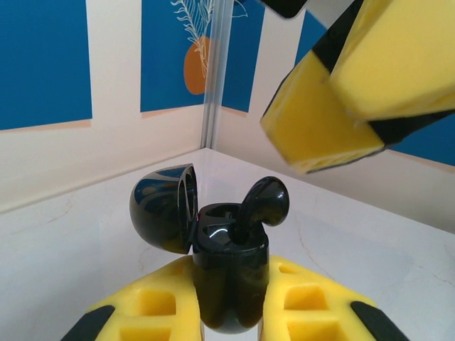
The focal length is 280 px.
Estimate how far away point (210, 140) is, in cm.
91.3
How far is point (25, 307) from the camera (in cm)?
30.7
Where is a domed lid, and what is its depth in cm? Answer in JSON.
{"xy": [162, 213], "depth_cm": 8.2}
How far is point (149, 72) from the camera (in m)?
0.65
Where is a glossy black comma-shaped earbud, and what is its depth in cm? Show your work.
Location: (264, 202)
Opposite edges: (236, 219), (287, 192)
Span in pixels = sqrt((287 - 236)**2 + (219 - 192)**2) = 58 px
Real span ~ 1.7 cm
Distance = focal length * real span / span in pixels = 280 * 1.7 / 58 = 8.2 cm
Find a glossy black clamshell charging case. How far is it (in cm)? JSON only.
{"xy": [226, 273], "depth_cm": 7.3}
